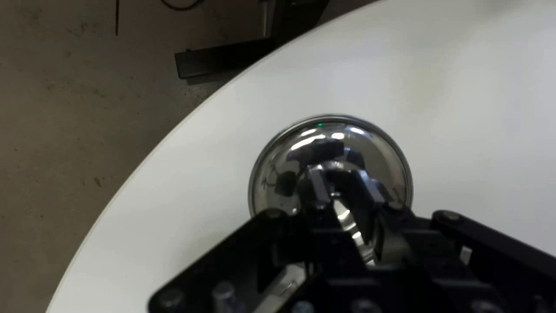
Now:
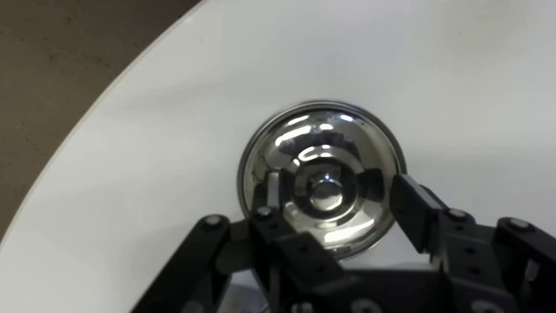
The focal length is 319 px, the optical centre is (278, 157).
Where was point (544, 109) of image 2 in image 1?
[471, 149]
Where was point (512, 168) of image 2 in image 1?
[453, 189]
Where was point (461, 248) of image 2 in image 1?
on the gripper
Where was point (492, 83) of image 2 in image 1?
[437, 132]
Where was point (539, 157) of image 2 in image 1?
[471, 181]
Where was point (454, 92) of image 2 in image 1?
[412, 138]
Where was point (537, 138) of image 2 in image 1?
[468, 169]
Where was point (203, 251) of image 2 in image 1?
on the gripper
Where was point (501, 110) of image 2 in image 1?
[444, 150]
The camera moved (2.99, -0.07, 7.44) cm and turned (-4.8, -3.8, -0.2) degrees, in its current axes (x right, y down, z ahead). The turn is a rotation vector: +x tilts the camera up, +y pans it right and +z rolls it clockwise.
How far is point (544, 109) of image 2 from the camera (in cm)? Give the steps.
Match in image 1: (471, 149)
Lens distortion: small
Without the rotation = (471, 149) rotated by (4.8, 3.8, 0.2) degrees = (502, 122)
Disparity in x = 502 - 544 = -42 px
Pixels from centre = 502 - 278 = 224 px
Depth = (focal length * move right - pixels from centre * move ahead) / disparity = (319 * 2.99 - 224 * 7.44) / (-42) = (953.81 - 1666.56) / (-42) = -712.75 / (-42) = 17.0 cm
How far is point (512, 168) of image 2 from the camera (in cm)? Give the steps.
Match in image 1: (453, 189)
Lens distortion: small
Without the rotation = (453, 189) rotated by (4.8, 3.8, 0.2) degrees = (481, 164)
Disparity in x = 481 - 512 = -31 px
Pixels from centre = 481 - 278 = 203 px
Depth = (focal length * move right - pixels from centre * move ahead) / disparity = (319 * 2.99 - 203 * 7.44) / (-31) = (953.81 - 1510.32) / (-31) = -556.51 / (-31) = 18.0 cm
